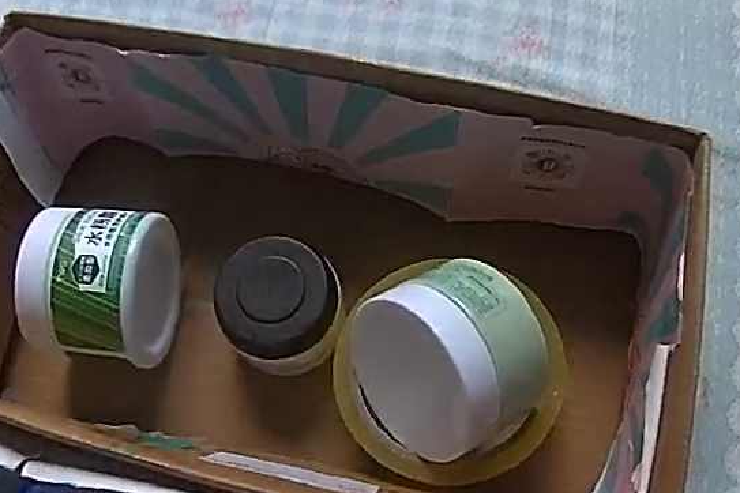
- How far apart, point to point, are the black-lidded jar at (277, 297) and the box at (383, 169)?
- Roughly 7.8 centimetres.
- Looking at the black-lidded jar, how wide is it?
- Roughly 5.2 centimetres.
- What depth does the camera see the black-lidded jar at?
- Roughly 33.7 centimetres.
